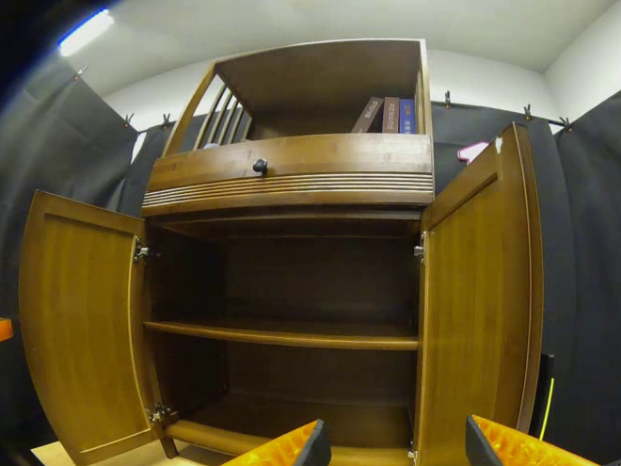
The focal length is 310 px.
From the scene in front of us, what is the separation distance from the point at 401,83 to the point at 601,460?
5.403ft

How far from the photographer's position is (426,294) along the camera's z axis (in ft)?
1.355

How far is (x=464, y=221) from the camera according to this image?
0.284m

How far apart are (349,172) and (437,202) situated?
183 millimetres

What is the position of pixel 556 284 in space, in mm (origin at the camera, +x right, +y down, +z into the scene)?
(868, 181, 796)

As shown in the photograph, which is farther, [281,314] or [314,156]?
[281,314]

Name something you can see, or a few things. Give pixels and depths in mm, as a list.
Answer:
- shoe cabinet (296, 313): 821 mm
- small dark knob (259, 167): 529 mm
- bottom board (246, 410): 674 mm

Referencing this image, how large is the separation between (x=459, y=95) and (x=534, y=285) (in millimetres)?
1460

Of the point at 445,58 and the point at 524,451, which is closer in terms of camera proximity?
the point at 524,451

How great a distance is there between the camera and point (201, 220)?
1.937 ft

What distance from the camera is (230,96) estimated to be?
0.907 m

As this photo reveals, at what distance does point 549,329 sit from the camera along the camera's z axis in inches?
29.91

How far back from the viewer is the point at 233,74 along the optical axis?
2.727ft

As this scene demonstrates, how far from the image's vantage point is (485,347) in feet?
0.656

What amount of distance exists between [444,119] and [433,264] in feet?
3.259

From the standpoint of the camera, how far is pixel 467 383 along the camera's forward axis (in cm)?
22.7

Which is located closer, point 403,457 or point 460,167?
point 403,457

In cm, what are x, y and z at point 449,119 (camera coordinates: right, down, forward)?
(53.6, -57.0, 109.3)
